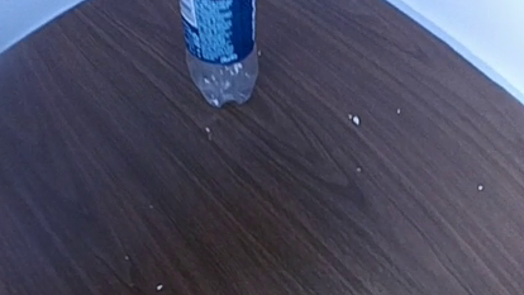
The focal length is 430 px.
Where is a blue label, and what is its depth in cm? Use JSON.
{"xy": [218, 20], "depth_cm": 30.5}
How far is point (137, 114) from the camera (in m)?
0.405
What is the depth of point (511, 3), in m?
0.379
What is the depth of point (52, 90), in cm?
42.0
